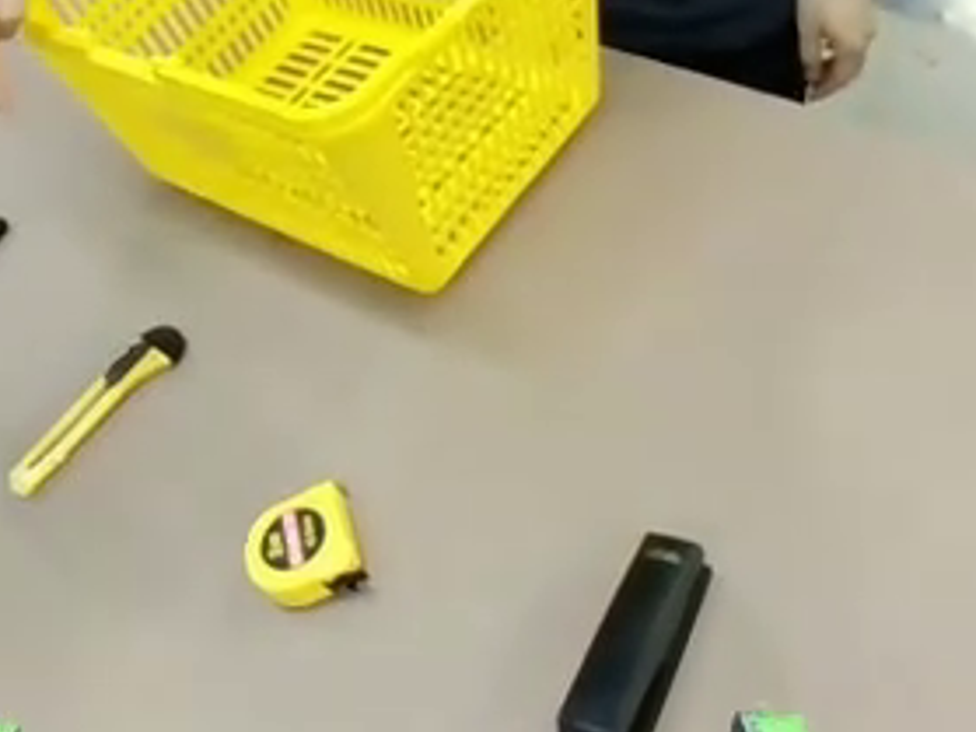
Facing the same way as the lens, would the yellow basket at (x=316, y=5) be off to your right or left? left
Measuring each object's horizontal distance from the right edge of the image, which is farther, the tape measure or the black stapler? the tape measure
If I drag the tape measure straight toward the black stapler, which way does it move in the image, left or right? right
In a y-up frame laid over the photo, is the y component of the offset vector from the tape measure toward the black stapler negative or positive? negative
